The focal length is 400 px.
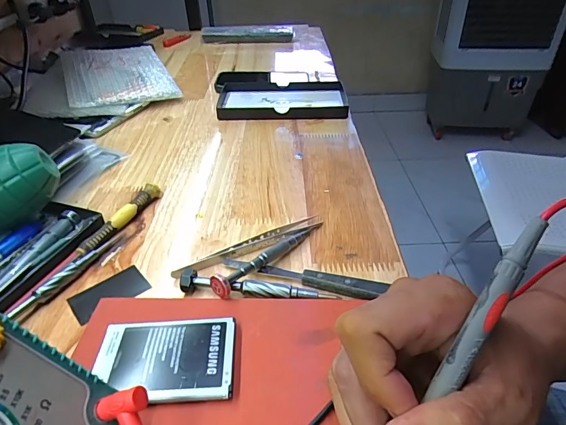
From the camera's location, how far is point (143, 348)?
0.770ft

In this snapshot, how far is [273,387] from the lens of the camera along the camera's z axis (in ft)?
0.723

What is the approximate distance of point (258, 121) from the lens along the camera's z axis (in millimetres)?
530

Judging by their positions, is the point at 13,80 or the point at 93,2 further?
the point at 93,2

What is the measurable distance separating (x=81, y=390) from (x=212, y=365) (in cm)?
6.9

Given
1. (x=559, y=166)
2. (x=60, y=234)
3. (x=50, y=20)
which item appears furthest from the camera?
(x=559, y=166)

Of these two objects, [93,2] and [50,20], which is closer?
[50,20]

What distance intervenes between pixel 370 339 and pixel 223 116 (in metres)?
0.434

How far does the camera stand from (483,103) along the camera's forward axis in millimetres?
2078

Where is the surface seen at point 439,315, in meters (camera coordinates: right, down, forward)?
(0.064, 0.042, 0.162)

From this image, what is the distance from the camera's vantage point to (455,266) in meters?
1.353

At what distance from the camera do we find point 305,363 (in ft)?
0.761

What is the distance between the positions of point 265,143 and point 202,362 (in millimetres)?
302

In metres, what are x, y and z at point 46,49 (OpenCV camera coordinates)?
(-0.495, -0.341, 0.830)

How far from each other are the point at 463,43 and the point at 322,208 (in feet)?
6.400

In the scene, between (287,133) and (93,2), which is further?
(93,2)

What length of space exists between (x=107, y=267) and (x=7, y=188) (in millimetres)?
93

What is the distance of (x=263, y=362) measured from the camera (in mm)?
233

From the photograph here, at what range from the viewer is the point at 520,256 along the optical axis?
160 millimetres

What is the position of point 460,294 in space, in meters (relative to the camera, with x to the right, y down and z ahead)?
(0.075, 0.035, 0.168)

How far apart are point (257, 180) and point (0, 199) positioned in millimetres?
217

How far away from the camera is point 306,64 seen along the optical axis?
106.0 cm

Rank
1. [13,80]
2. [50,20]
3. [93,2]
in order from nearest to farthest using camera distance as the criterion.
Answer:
[13,80], [50,20], [93,2]
